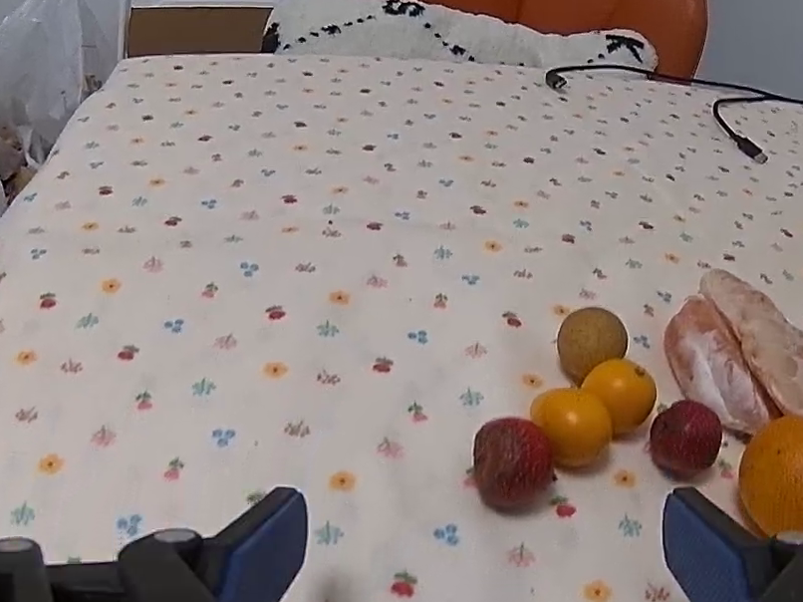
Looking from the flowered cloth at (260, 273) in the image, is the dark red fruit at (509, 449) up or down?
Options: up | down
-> down
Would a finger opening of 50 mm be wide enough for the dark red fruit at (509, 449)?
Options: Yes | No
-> Yes
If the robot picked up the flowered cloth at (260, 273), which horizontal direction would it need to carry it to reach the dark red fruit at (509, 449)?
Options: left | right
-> right
